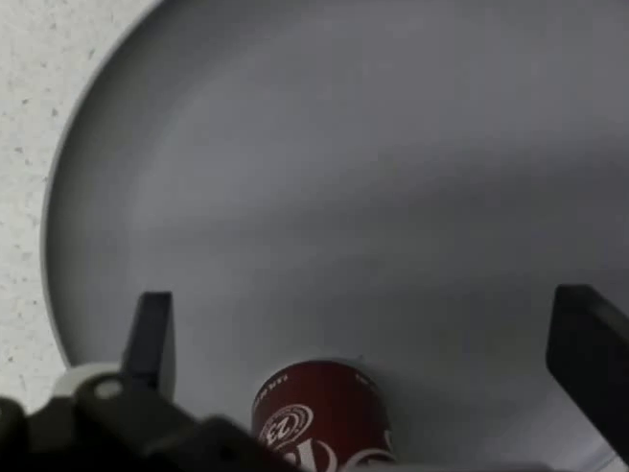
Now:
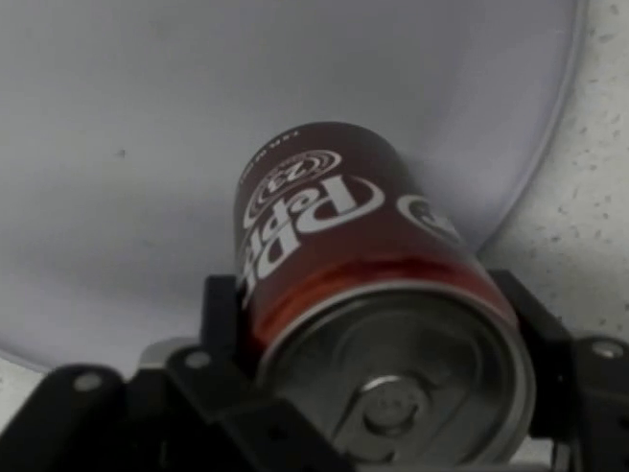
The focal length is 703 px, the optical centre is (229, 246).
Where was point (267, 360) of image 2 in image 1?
moved
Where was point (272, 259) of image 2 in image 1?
out of view
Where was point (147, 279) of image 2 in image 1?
hidden
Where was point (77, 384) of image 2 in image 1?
on the gripper
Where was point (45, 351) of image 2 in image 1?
out of view
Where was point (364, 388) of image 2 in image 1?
out of view
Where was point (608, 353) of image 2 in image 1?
on the gripper
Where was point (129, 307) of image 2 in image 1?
out of view
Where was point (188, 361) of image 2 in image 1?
on the gripper
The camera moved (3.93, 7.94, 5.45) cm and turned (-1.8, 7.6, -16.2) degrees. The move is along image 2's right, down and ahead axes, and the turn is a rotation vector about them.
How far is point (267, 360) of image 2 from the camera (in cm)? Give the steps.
In image 1: it moved, so can't triangulate
Depth ≈ 13.5 cm
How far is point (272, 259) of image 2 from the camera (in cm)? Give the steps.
In image 1: out of view, so can't triangulate
Depth ≈ 15.2 cm
